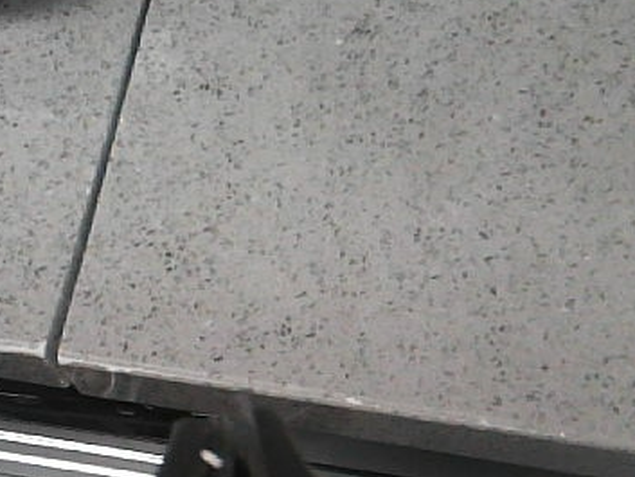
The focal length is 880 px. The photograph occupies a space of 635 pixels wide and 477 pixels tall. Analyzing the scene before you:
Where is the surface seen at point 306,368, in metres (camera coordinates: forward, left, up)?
(0.282, 0.003, -0.041)

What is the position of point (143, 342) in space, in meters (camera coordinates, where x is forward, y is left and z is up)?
(0.284, 0.057, -0.034)

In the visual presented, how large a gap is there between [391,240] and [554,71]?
9.2cm

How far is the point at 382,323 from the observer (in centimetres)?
29.0

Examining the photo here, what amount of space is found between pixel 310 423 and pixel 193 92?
128 mm

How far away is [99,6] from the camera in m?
0.343

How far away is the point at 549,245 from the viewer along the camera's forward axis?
30.4 cm

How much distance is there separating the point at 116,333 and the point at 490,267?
0.125 metres

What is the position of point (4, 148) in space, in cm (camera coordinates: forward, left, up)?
(31.4, 11.4, 3.3)

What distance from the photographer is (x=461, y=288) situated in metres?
0.296

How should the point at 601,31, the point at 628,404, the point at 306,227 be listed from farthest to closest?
the point at 601,31, the point at 306,227, the point at 628,404

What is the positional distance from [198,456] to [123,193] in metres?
0.220

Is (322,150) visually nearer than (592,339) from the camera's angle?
No

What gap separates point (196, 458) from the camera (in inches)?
3.85

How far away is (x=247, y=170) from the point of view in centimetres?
31.3

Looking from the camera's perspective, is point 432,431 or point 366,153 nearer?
point 432,431

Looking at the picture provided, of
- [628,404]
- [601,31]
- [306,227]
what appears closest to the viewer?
[628,404]

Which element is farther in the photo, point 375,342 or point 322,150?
point 322,150

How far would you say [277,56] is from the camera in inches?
13.17

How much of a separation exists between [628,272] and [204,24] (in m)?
0.175

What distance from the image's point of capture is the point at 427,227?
305mm

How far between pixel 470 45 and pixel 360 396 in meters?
0.141

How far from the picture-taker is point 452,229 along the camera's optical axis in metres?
0.305
